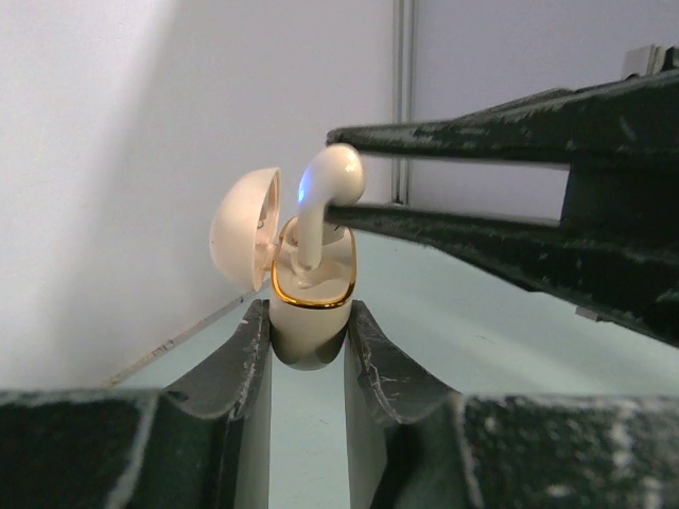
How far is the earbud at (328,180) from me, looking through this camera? It's roughly 4.2in from the lens.
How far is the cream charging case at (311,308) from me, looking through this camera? It's roughly 4.5in from the lens.
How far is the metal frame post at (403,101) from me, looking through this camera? It's roughly 33.4in from the lens.
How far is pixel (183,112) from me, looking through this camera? It's roughly 21.4in from the lens.
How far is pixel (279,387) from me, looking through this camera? It's roughly 3.1in from the lens.
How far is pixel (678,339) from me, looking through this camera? It's roughly 3.4in from the lens.
